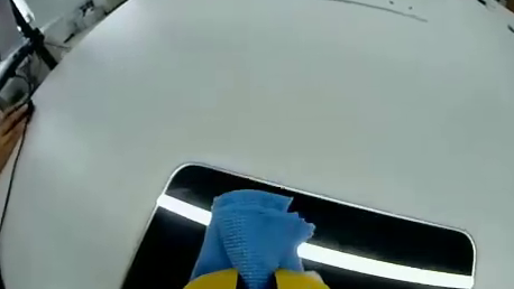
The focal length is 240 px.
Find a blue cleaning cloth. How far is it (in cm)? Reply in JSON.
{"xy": [251, 238], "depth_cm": 10.6}
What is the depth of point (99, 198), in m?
0.180
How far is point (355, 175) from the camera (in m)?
0.149
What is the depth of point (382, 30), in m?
0.226
